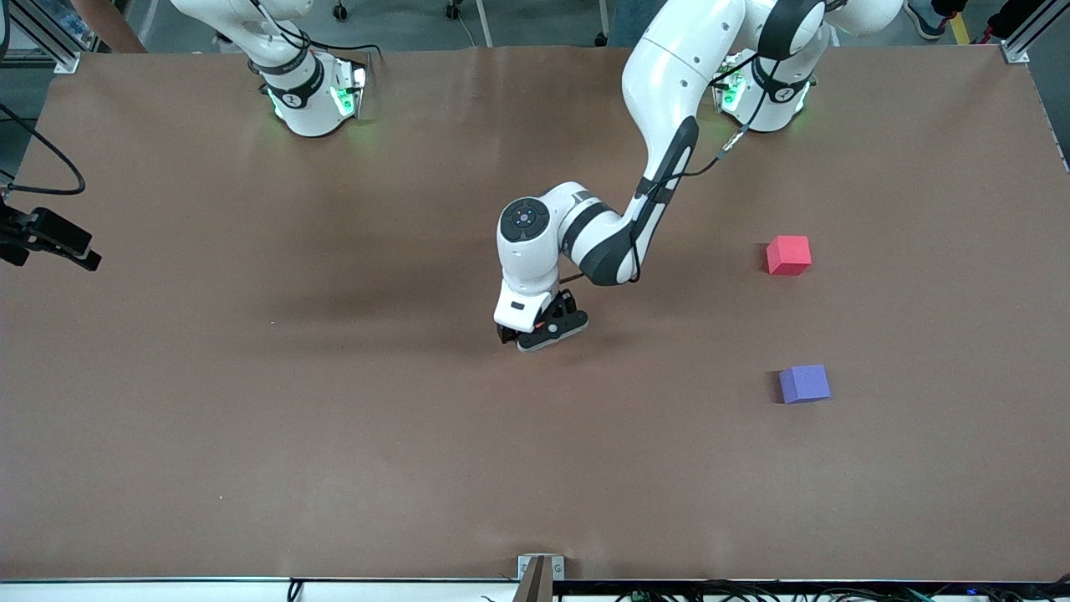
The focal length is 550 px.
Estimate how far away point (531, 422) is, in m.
1.057
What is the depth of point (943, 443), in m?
1.026
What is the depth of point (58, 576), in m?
0.967
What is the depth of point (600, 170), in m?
1.250
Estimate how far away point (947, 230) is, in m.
1.187
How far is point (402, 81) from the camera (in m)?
1.348
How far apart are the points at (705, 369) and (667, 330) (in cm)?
10.5
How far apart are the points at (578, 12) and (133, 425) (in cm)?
229.3
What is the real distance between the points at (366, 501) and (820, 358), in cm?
91.3
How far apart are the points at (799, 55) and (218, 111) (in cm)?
130.4
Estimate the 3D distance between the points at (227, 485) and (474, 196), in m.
0.752
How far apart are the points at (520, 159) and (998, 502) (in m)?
1.131
